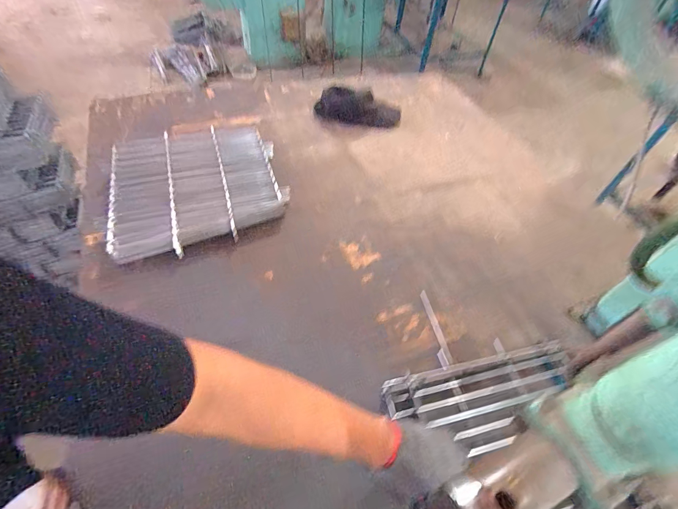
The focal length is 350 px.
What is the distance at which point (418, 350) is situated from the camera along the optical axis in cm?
62.4

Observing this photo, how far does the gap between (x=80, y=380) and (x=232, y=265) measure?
453 millimetres

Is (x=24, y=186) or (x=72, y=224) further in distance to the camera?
(x=72, y=224)

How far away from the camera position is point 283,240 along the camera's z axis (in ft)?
2.487

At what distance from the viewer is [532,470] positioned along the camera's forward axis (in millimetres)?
328

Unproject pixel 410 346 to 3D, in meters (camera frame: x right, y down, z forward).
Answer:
(0.132, 0.169, 0.632)

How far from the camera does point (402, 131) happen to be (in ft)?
3.483

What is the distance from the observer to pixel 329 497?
0.501m

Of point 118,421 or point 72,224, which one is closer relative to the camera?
point 118,421

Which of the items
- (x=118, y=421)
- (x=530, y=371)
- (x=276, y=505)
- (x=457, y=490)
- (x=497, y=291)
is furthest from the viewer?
(x=497, y=291)

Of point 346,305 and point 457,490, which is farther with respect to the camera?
point 346,305

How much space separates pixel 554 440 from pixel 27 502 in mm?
425

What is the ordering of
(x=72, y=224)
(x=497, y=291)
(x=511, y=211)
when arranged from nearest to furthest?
(x=497, y=291) → (x=511, y=211) → (x=72, y=224)

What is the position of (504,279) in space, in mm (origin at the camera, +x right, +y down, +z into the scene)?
(363, 53, 745)

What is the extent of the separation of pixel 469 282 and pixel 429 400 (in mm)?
273

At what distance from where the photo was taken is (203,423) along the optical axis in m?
0.339

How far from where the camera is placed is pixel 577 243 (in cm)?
84.1

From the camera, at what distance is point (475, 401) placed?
0.567 meters

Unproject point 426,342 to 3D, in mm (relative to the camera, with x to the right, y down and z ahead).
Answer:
(164, 163, 637)

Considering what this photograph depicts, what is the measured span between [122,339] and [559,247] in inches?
35.67

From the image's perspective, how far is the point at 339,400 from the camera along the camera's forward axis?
1.423 feet

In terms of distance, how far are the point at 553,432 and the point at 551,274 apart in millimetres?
545

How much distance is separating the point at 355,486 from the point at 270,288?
368mm
